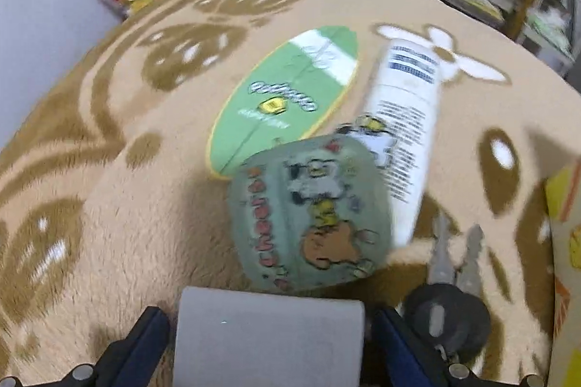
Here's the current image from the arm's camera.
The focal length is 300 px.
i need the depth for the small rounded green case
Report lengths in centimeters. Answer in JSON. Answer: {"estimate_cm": 9.8}
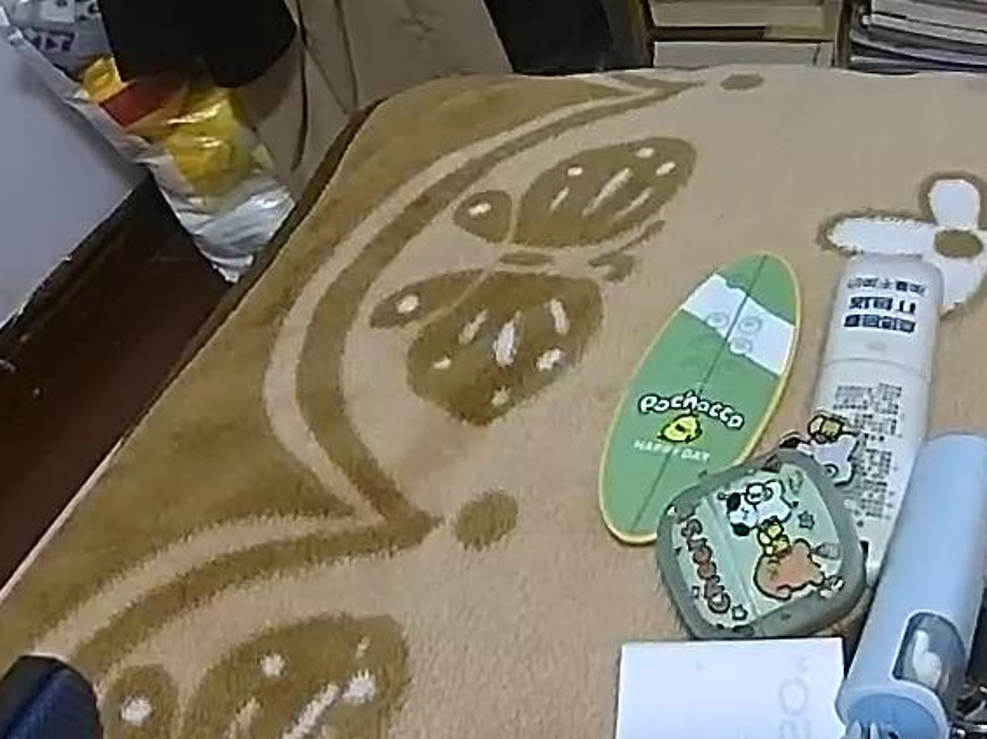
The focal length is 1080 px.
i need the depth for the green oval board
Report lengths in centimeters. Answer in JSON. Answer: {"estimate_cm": 38.1}
